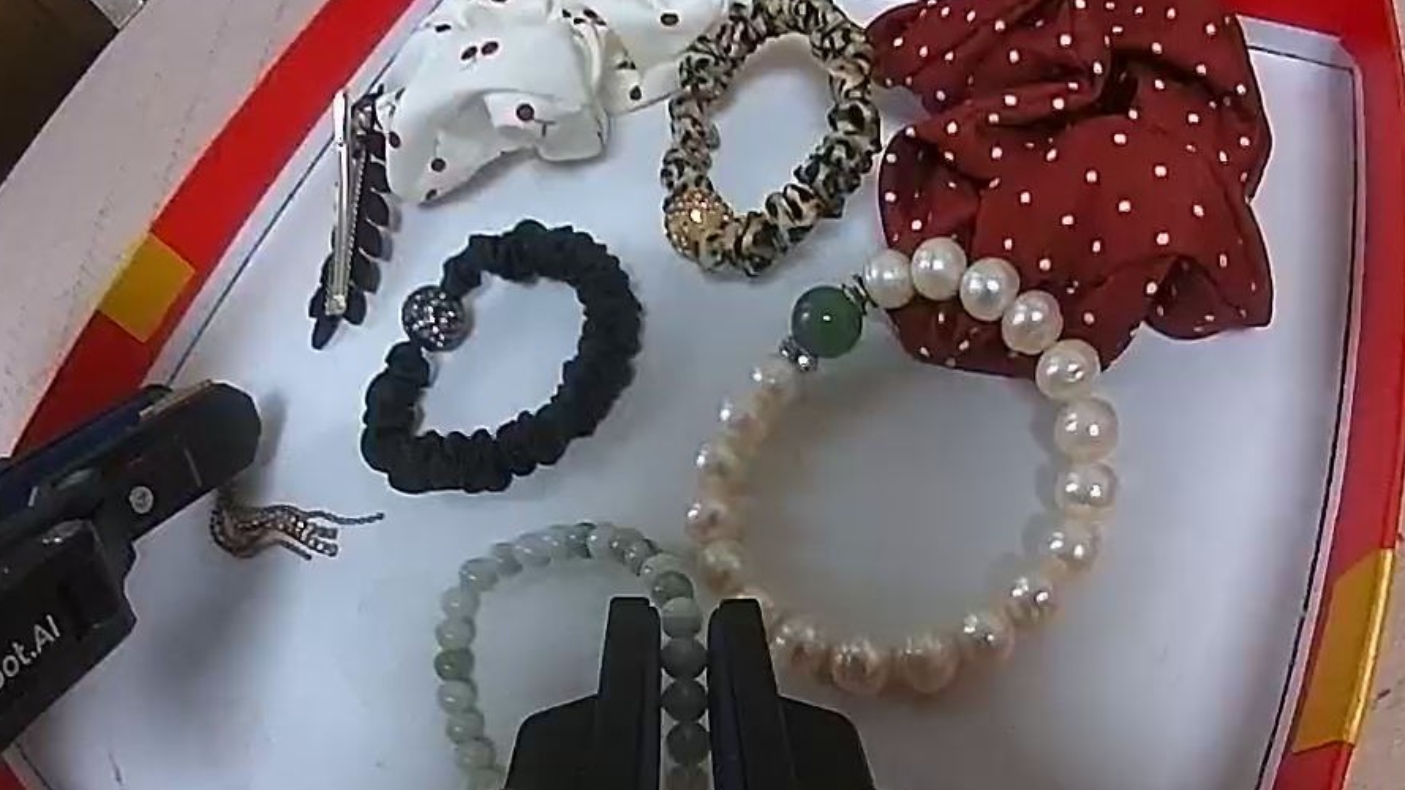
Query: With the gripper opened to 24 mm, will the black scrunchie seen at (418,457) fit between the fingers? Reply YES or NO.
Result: NO.
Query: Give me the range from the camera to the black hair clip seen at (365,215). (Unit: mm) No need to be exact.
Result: 216
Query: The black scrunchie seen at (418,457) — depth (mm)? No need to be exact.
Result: 176
